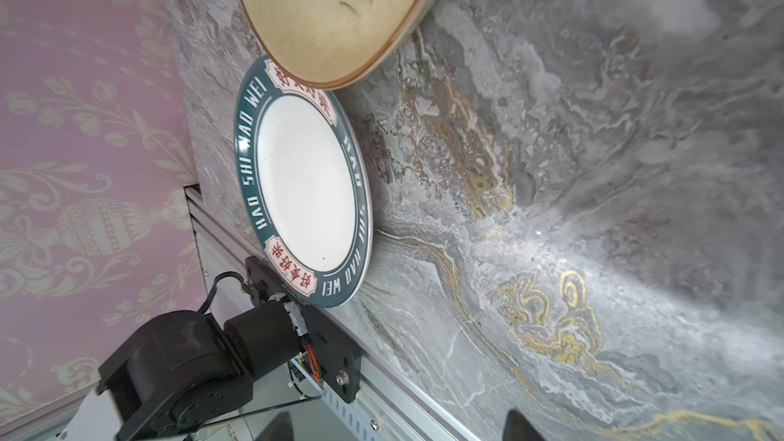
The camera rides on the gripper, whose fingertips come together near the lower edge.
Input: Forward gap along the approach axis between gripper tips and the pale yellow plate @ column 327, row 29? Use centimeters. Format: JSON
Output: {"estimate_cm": 15.5}
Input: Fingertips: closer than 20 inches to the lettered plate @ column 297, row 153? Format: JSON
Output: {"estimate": true}
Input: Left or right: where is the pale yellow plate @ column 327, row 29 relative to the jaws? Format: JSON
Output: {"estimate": "left"}
